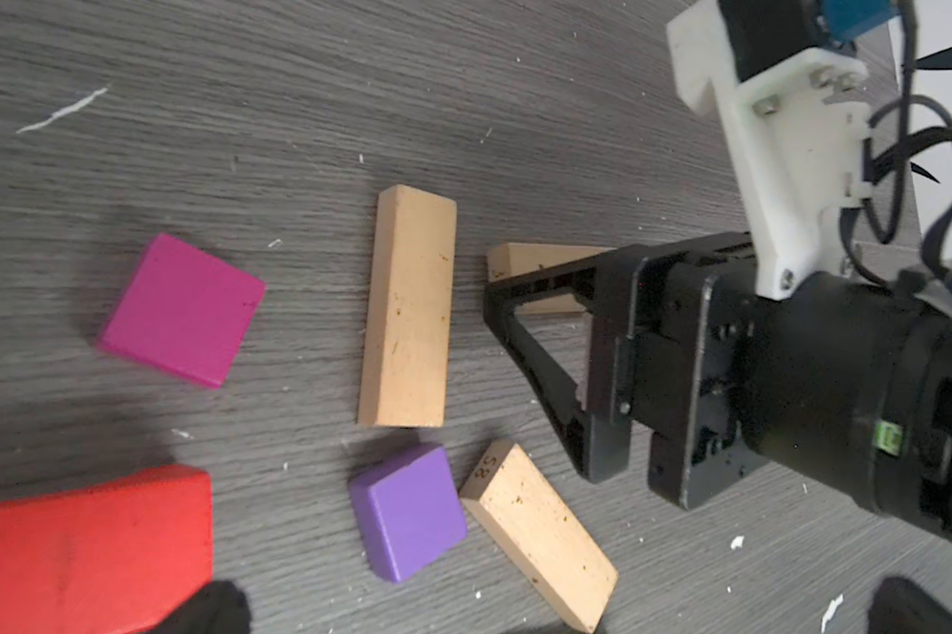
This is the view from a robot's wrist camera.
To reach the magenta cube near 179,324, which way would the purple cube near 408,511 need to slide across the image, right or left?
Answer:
left
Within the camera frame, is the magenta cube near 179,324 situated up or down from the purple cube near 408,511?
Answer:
up
